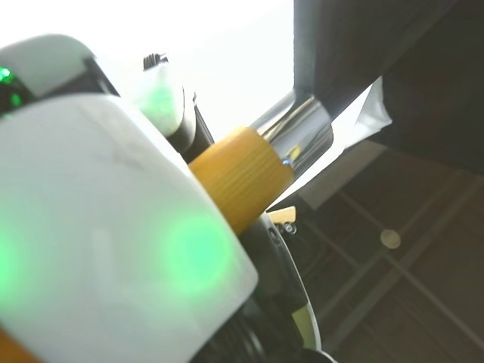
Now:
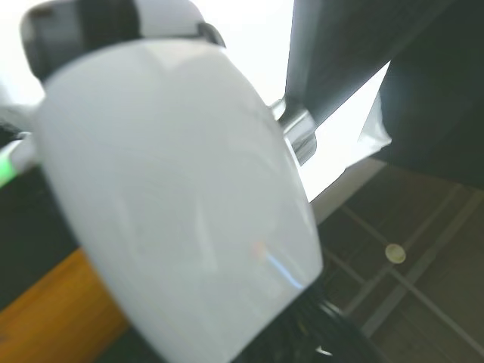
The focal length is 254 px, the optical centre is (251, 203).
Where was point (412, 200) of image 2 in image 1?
[410, 185]
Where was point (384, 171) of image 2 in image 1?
[383, 155]
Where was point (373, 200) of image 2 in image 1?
[371, 184]
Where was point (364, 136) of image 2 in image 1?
[364, 116]
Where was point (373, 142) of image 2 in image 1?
[373, 122]
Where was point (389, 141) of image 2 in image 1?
[390, 121]
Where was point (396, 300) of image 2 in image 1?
[389, 284]
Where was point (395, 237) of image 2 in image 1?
[391, 222]
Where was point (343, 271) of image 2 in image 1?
[338, 255]
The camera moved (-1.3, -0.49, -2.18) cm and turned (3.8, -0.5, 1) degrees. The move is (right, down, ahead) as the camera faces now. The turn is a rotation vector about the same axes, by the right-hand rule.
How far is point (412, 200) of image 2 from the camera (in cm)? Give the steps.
In image 1: (410, 185)
Lens distortion: small
Without the rotation = (410, 185) rotated by (-3.8, 0.5, -1) degrees = (412, 199)
Parallax in y = 199 - 200 = -1 px, too small to triangulate
Depth by eye ≈ 201.0 cm
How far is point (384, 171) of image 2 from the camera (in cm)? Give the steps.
In image 1: (383, 155)
Lens distortion: small
Without the rotation = (383, 155) rotated by (-3.8, 0.5, -1) degrees = (384, 170)
Parallax in y = 170 - 171 = -1 px, too small to triangulate
Depth by eye ≈ 208.9 cm
